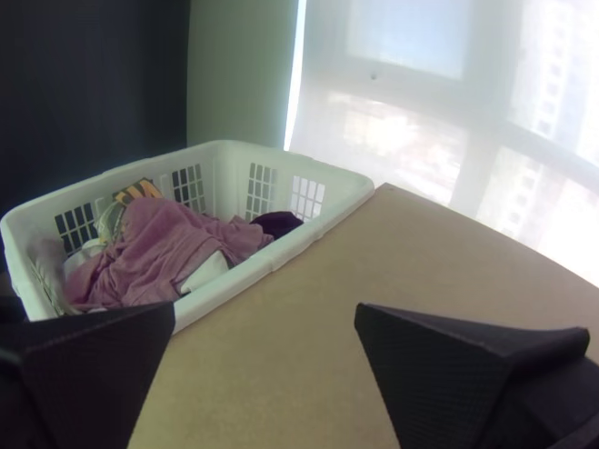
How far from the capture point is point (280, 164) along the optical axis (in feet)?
2.20

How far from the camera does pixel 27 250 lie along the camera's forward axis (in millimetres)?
353

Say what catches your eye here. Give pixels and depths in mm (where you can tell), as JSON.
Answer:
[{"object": "window", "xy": [414, 148]}, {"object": "close basket", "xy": [272, 264], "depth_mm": 321}]

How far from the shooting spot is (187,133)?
1287mm

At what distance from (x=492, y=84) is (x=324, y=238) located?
1.903ft

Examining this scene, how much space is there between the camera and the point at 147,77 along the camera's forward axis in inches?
40.05

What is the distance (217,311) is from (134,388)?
20.0 cm

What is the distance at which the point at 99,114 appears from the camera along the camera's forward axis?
3.018 ft

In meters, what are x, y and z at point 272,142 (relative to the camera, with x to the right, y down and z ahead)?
(-0.088, -0.277, 1.028)

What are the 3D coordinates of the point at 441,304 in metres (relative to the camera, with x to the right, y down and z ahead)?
(0.157, 0.085, 0.312)

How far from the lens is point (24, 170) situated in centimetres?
74.3

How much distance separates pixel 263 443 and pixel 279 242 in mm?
219

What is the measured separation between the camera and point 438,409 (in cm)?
6.1

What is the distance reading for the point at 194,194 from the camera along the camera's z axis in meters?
0.70

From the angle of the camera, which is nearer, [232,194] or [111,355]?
[111,355]

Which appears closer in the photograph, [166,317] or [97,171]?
[166,317]

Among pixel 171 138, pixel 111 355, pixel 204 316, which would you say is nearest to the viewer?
pixel 111 355

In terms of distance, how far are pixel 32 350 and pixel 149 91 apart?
4.181ft
